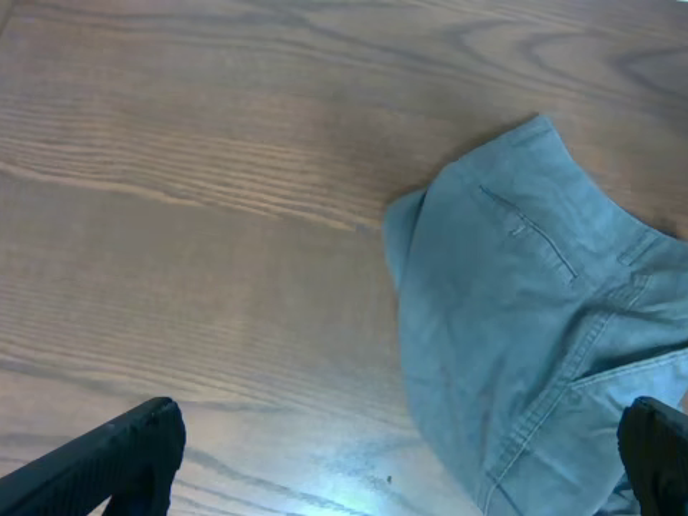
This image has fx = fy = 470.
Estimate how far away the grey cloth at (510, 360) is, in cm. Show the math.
Physical size ≈ 30.4 cm
Opposite edges: (437, 454), (625, 214)
Apparent size = sqrt((625 - 437)^2 + (454 - 214)^2) = 305 px
Depth = focal length * physical size / apparent size = 470 * 30.4 / 305 = 46.8 cm
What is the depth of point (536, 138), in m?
0.500
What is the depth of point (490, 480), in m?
0.401
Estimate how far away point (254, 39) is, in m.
0.540
